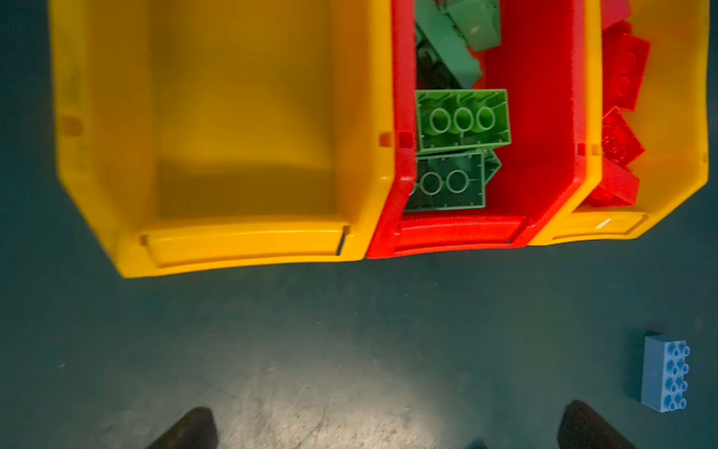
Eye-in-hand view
The distance from the camera to the empty yellow bin at [241, 46] comes out to 20.6 centimetres.
The camera is separated from the point at [443, 310] by 25.8 centimetres.
The distance of the point at [406, 96] from the point at [391, 301] is about 14.1 centimetres.
Of the point at [391, 301] and the point at [409, 85], nearest the camera position is the point at [409, 85].
